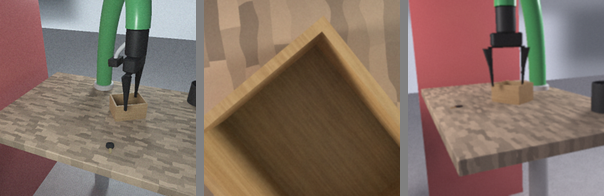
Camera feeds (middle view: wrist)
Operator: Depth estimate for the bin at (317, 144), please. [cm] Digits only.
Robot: 17.8
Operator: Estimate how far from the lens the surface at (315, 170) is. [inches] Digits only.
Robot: 7.1
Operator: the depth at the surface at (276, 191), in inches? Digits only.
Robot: 6.7
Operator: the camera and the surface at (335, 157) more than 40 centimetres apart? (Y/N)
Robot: N
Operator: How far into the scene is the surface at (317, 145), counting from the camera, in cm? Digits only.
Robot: 17.8
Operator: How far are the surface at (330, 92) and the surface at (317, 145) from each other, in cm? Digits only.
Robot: 3.5
